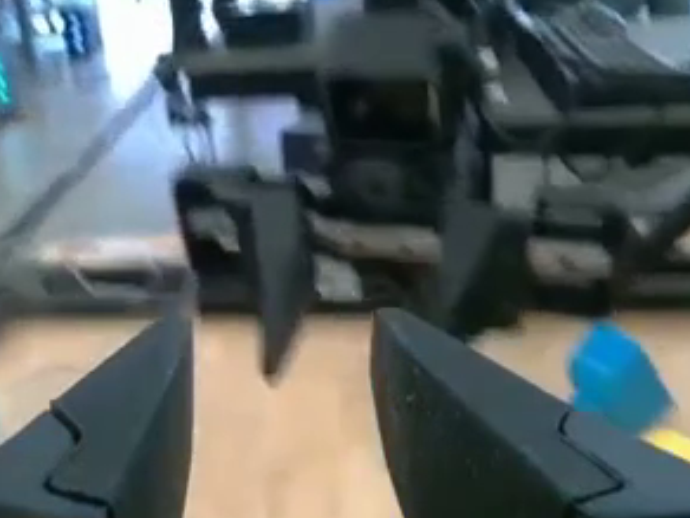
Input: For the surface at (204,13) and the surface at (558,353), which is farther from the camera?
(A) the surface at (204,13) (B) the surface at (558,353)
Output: A
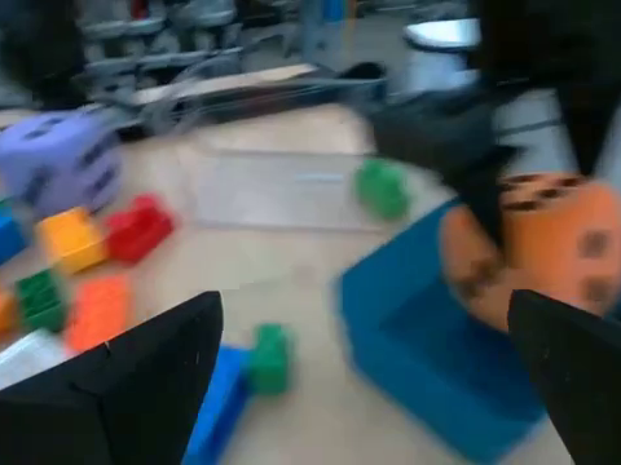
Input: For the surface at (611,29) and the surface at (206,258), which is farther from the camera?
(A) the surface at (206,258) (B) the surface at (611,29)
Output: A
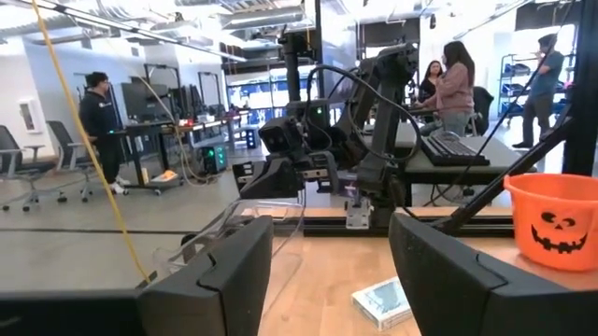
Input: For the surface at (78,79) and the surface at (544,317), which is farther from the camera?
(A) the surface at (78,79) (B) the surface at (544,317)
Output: A
